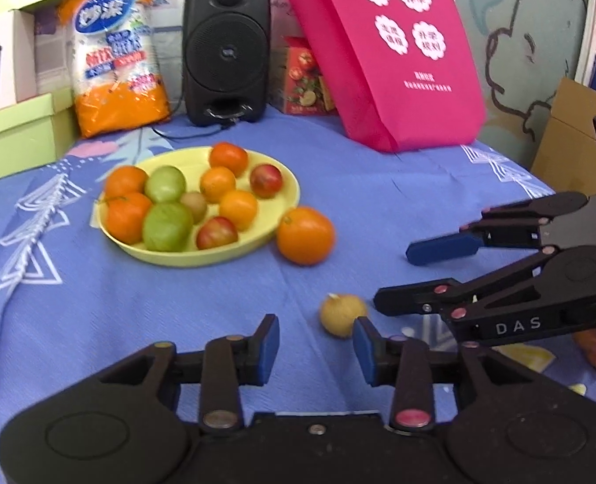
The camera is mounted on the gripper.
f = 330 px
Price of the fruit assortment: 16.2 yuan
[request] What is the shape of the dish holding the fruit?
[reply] Round, with a shallow rim.
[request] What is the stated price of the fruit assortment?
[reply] The stated price of the fruit assortment is 16.2 yuan.
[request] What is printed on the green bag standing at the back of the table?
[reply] The bag is pink, with white Chinese text.
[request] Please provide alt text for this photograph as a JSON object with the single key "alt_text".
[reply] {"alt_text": "Black robotic grippers reach over a table where assorted fruit sits on and beside a dish, with a speaker and bags in the background."}
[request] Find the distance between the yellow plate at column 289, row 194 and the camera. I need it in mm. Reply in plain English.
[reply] 288 millimetres, roughly.
